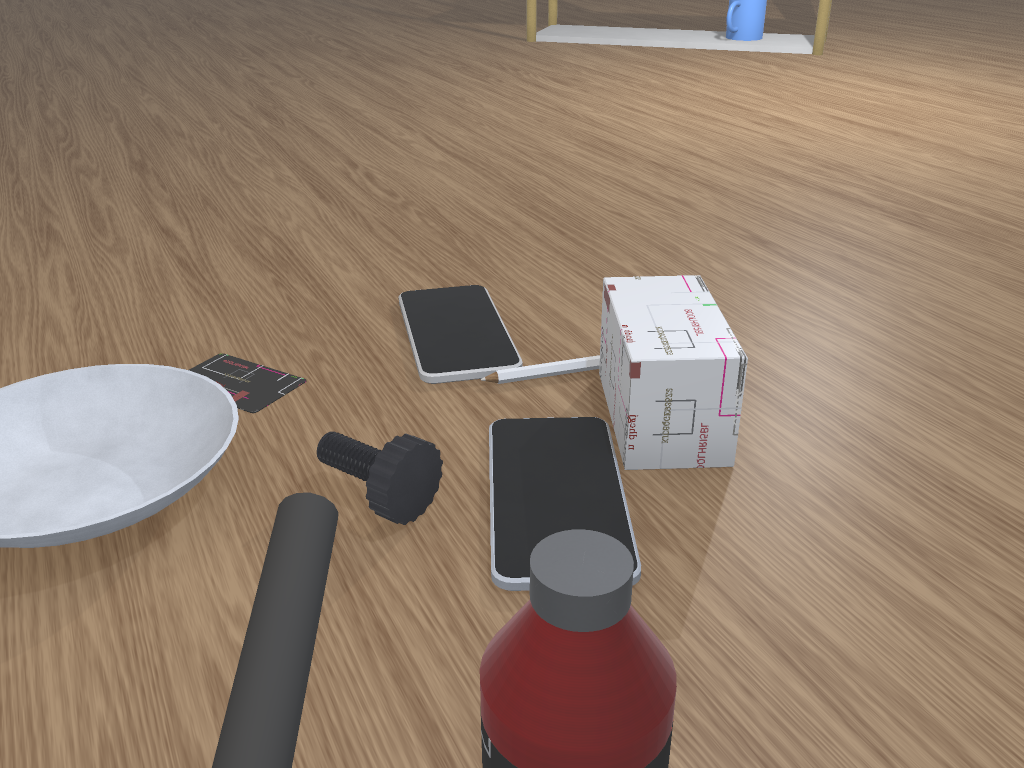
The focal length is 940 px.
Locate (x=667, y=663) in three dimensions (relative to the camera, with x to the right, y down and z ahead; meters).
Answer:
(0.048, 0.086, 0.288)

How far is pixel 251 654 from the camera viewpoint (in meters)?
0.283

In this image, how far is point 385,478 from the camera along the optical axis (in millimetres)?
496

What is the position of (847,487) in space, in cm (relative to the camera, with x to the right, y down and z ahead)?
(19.7, 6.1, 55.0)

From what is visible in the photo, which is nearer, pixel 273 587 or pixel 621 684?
pixel 621 684

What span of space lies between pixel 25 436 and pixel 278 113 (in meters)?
0.932

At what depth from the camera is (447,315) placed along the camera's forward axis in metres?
0.745

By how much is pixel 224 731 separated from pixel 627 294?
0.411 metres

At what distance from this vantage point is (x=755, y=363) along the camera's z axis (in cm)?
68.8

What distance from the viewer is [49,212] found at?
1.003 m

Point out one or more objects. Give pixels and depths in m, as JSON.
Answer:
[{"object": "phone", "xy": [551, 490], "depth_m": 0.535}]

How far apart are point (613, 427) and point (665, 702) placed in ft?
1.113

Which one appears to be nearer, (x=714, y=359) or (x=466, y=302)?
(x=714, y=359)

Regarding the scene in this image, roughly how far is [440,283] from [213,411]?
291 millimetres

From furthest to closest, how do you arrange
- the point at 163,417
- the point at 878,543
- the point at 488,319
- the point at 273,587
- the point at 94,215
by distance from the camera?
the point at 94,215, the point at 488,319, the point at 163,417, the point at 878,543, the point at 273,587

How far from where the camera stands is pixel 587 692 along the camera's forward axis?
0.267 metres

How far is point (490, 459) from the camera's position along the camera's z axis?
565 mm

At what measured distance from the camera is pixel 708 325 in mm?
570
